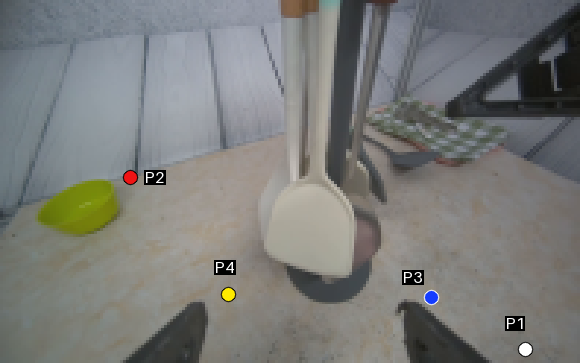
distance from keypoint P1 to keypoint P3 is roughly 0.106 meters
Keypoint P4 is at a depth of 0.293 meters.
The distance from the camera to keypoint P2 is 0.473 meters.
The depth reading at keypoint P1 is 0.244 meters.
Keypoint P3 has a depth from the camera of 0.287 meters.
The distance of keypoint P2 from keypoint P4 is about 0.382 meters.
